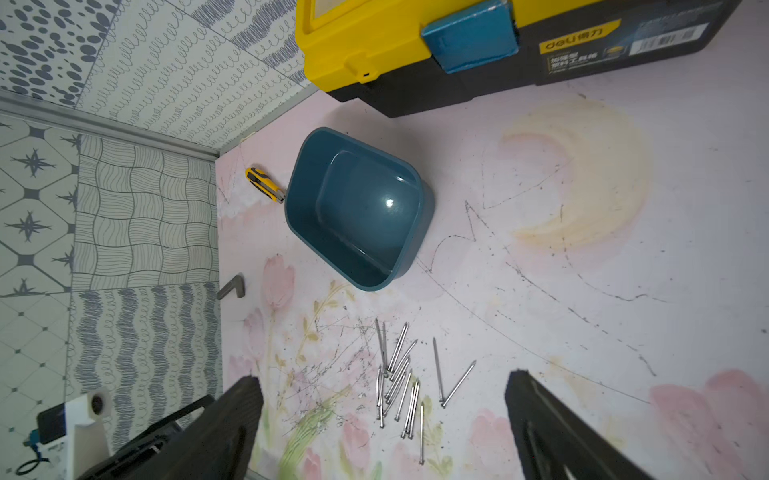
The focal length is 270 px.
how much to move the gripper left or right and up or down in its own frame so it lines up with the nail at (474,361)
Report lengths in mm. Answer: right by 113 millimetres, down by 191 millimetres
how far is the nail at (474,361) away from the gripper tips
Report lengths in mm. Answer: roughly 280 millimetres
